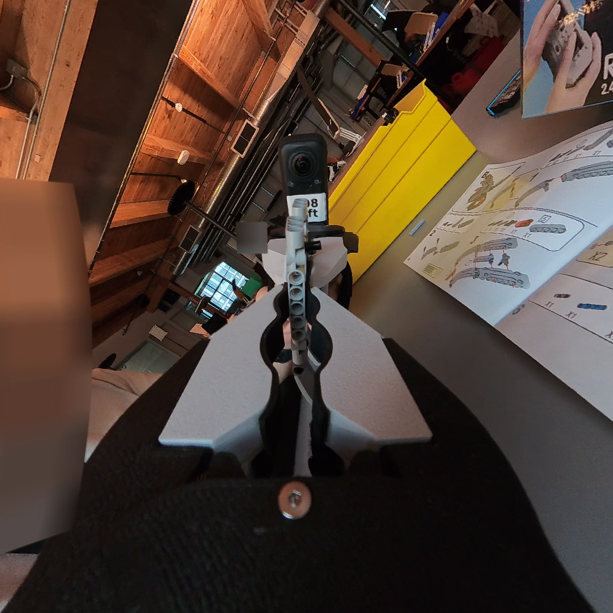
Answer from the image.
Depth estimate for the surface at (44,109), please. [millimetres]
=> Approx. 2375 millimetres
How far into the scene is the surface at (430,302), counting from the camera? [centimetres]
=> Approx. 23.7 centimetres
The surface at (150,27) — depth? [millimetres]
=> Approx. 2154 millimetres
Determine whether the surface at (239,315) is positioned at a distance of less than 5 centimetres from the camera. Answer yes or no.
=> No
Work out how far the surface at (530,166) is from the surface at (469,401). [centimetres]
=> Approx. 19.3 centimetres
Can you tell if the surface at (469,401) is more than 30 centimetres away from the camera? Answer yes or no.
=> No
